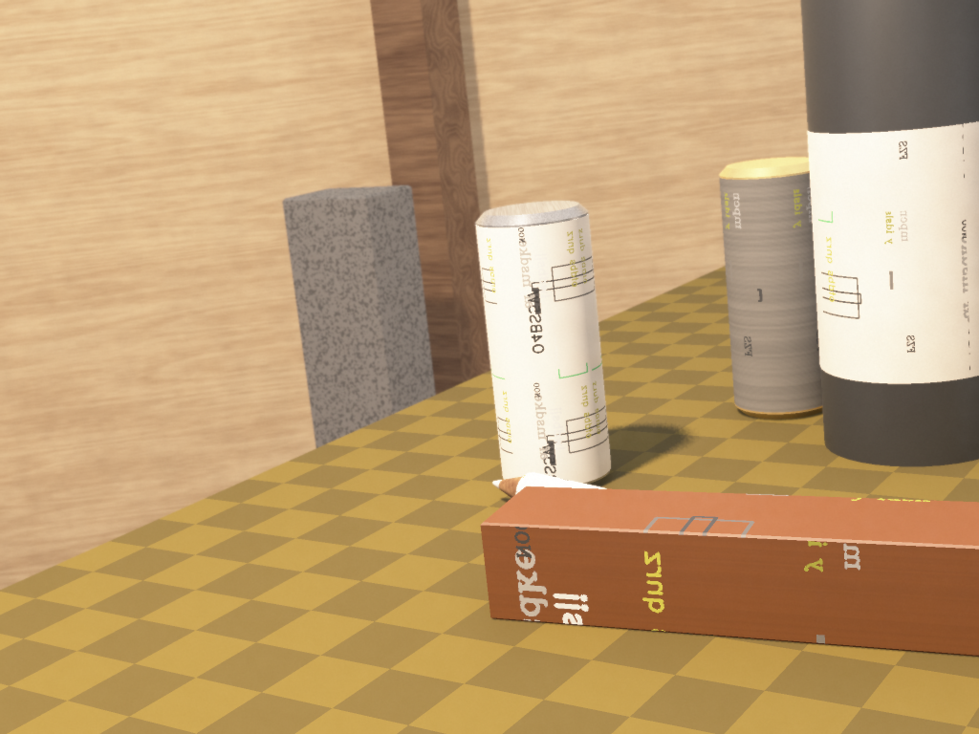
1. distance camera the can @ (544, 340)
66.1 cm.
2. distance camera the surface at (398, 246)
237.8 cm.
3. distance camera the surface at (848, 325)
66.9 cm.
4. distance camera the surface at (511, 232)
65.1 cm.
